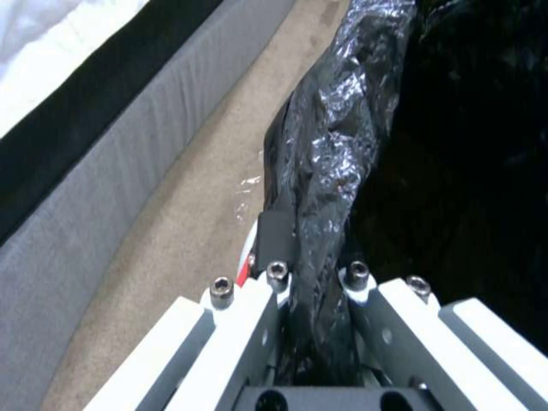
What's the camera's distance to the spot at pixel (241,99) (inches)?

27.3 in

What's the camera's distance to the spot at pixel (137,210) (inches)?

18.7 in

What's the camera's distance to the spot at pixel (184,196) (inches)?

22.3 in

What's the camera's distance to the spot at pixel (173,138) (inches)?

22.6 in

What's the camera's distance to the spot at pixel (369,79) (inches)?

4.5 in

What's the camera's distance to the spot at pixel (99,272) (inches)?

16.3 in

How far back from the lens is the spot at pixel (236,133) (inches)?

25.2 in

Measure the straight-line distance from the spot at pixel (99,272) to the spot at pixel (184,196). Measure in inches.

7.6 in

